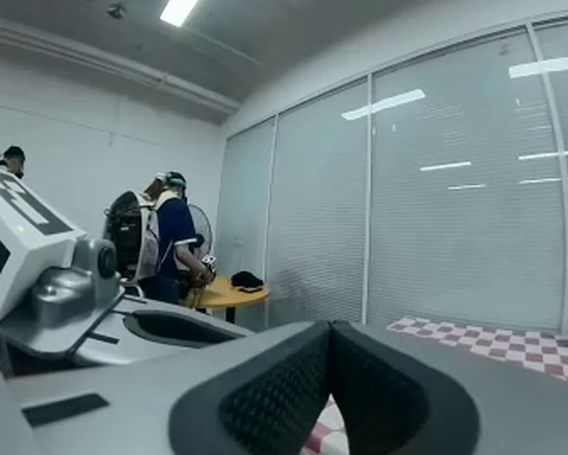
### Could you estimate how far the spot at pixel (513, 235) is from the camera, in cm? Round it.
around 88 cm

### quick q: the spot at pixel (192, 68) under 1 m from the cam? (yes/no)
no

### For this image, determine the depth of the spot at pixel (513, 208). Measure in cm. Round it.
around 88 cm

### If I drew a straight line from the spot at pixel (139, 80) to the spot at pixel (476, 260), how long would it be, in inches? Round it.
around 131 in

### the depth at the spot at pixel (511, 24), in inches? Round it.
around 31 in

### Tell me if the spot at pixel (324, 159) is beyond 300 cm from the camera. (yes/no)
no

